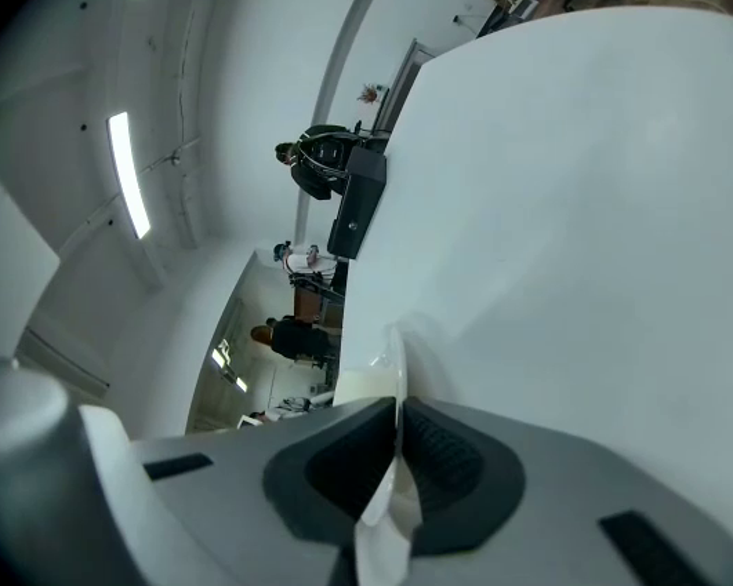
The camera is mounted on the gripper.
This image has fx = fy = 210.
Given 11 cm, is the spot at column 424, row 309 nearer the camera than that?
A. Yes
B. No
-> B.
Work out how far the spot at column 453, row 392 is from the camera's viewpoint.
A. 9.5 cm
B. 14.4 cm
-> A.
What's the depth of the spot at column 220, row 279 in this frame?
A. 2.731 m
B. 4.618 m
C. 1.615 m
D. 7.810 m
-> A.
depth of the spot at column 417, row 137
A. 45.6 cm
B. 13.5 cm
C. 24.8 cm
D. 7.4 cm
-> C.
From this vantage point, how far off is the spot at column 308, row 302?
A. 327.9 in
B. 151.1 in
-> B.
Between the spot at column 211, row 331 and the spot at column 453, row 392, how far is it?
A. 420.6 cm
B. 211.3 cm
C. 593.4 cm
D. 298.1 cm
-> D.
